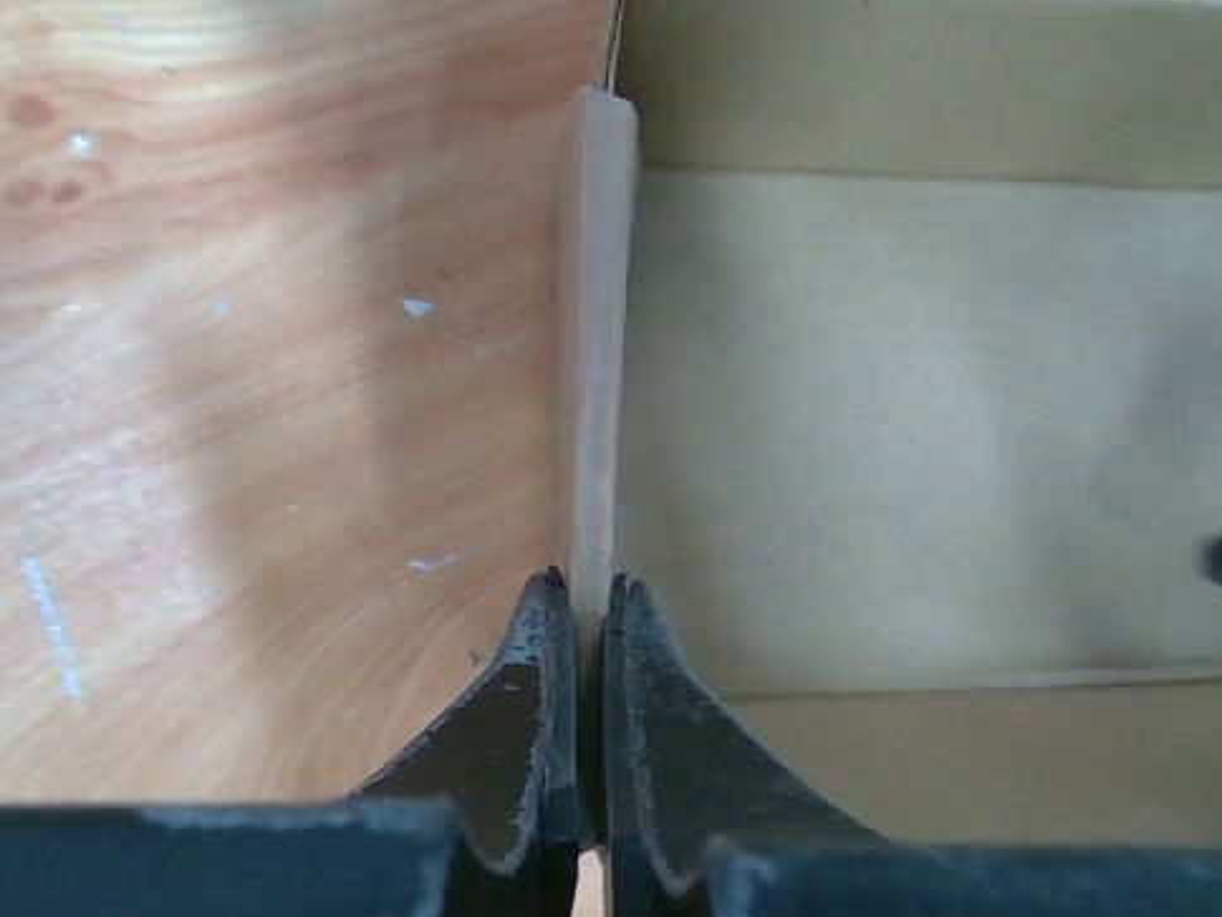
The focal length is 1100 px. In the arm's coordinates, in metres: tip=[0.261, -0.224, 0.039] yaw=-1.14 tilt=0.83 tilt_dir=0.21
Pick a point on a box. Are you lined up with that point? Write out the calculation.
Box: pixel (1071, 256)
Where the gripper would land if it went straight down: (552, 566)
Error right in the image ≈ 0.088 m
Error up in the image ≈ 0.053 m
Image right, in the arm's axes = (cos(yaw), sin(yaw)) = (cos(-1.14), sin(-1.14)) = (0.418, -0.909)
Image up, in the arm's axes = (-sin(yaw), cos(yaw)) = (0.909, 0.418)
Move = error right × image right + error up × image up = 0.088 × (0.418, -0.909) + 0.053 × (0.909, 0.418) = (0.085, -0.058) m
New position = tip + move = (0.261, -0.224) + (0.085, -0.058) = (0.346, -0.282) m
Length of the move = √(0.085² + (-0.058)²) = 0.103 m
Lined up (within 0.02 m)? 0.103 ≥ 0.02, so no
